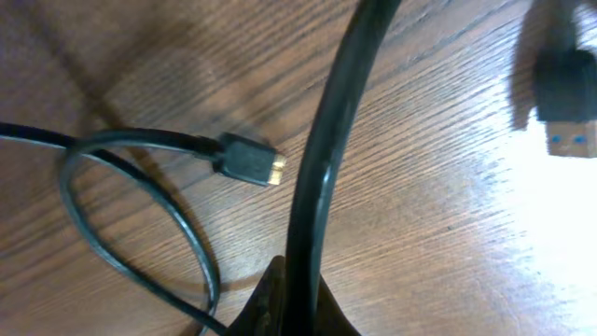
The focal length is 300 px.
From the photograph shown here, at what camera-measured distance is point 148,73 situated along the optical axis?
0.112m

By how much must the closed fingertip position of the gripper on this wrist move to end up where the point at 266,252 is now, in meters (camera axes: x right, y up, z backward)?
(-0.015, -0.008, -0.057)

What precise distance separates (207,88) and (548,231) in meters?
0.153

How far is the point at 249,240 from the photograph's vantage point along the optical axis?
0.489 ft

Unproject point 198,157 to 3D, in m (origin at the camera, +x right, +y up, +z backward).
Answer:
(-0.040, 0.004, -0.123)

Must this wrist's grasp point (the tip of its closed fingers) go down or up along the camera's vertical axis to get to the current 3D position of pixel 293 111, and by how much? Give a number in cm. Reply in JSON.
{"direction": "up", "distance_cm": 5.5}

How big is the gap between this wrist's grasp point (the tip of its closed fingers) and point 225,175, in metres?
0.050

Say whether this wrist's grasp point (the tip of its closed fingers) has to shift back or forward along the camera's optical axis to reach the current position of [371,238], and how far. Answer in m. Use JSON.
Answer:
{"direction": "forward", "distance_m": 0.046}

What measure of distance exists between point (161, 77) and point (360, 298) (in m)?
0.143

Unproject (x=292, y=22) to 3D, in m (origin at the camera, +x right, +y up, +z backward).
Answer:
(-0.001, 0.047, -0.098)

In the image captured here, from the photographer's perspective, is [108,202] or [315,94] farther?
[108,202]

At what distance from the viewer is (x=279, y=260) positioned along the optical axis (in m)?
0.090

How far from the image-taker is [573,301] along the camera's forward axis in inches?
5.81

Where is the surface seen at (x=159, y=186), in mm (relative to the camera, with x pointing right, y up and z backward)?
(-62, -9, -138)

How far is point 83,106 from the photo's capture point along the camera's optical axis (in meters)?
0.121

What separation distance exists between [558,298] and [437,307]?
56 millimetres

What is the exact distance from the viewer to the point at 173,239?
0.506 feet

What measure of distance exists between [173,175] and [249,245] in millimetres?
49

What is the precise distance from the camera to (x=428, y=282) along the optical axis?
0.151 metres

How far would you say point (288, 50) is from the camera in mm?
103

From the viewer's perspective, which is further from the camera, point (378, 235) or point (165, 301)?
point (165, 301)

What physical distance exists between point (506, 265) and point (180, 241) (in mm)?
159

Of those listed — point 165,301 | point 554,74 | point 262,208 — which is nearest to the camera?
point 554,74

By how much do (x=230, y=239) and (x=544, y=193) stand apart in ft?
0.450

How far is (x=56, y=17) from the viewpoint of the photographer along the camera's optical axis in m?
0.105

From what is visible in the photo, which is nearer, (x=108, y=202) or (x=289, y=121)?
(x=289, y=121)

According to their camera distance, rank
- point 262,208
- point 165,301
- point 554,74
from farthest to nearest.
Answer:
point 165,301 > point 262,208 > point 554,74
